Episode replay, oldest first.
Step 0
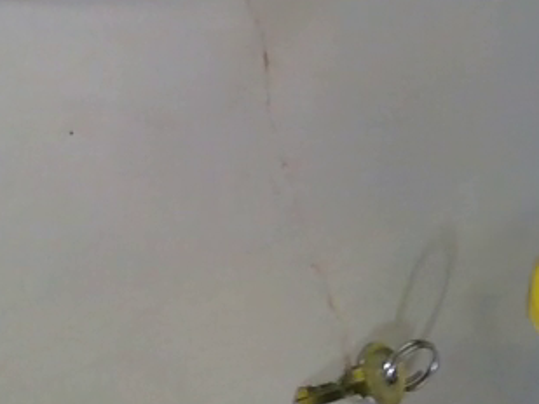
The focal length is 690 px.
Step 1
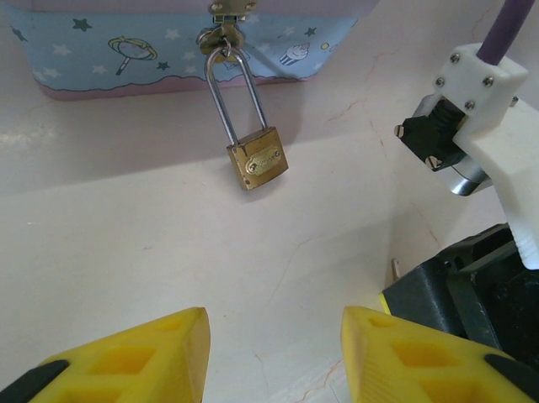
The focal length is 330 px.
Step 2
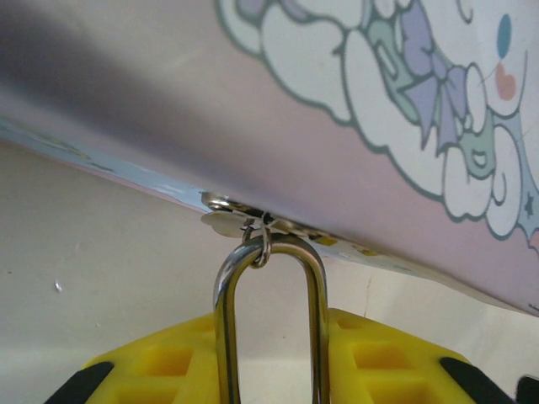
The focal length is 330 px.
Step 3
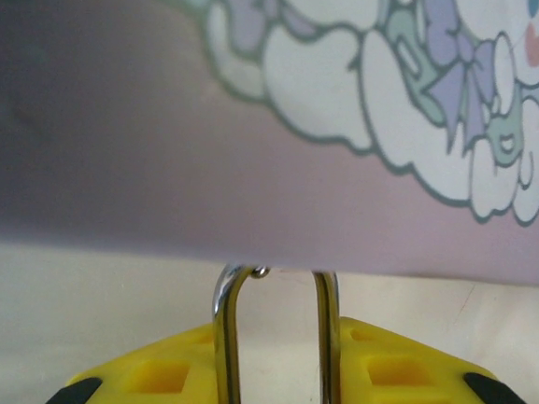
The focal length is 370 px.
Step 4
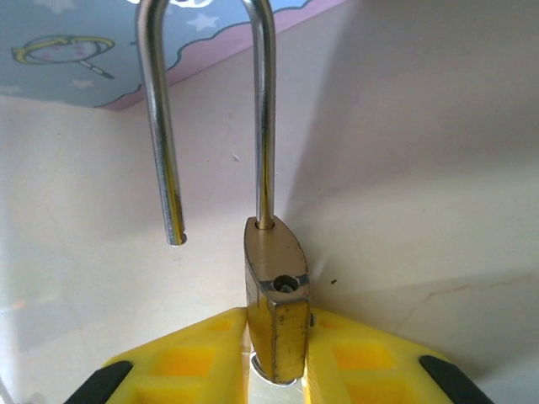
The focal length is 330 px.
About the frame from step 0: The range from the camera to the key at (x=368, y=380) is 17cm.
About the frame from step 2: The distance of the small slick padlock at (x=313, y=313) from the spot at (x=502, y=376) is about 32cm.
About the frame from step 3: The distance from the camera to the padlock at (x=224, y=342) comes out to 8cm.
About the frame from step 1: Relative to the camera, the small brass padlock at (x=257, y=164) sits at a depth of 18cm.
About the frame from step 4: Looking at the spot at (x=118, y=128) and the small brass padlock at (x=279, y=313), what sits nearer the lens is the small brass padlock at (x=279, y=313).
